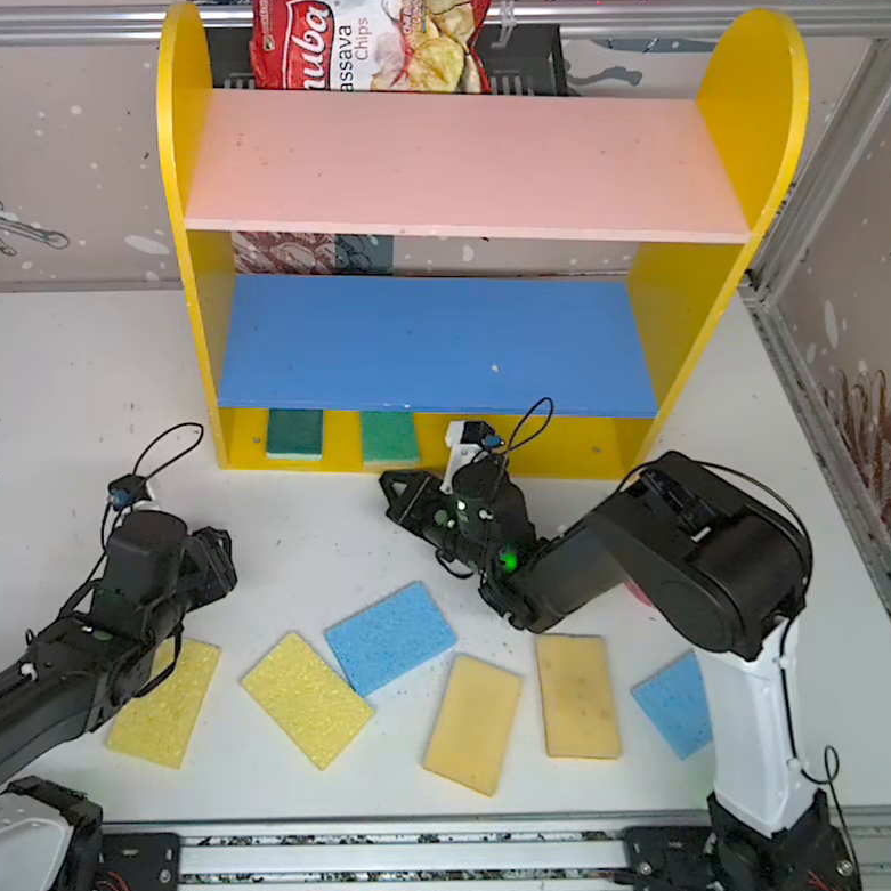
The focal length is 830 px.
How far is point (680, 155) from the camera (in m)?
0.778
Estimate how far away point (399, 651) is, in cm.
86.8
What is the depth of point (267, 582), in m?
0.932
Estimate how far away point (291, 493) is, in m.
1.008
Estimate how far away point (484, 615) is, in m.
0.910
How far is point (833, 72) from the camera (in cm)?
101.8
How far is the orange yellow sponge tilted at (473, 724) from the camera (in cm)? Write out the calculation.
Actual size ≈ 11.6 cm
Endpoints: (458, 783), (488, 664)
Size in the image = √((488 − 458)² + (783 − 664)²) = 123 px
Distance from the camera = focal length × actual size / size in the image = 830 × 11.6 / 123 = 78.3 cm
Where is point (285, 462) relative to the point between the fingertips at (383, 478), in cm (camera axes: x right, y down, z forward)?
-12.0, -1.6, 2.5
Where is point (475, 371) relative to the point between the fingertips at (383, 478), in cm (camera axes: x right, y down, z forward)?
10.1, -13.0, -5.2
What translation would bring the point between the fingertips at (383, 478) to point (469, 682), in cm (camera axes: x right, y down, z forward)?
7.9, 18.9, -14.4
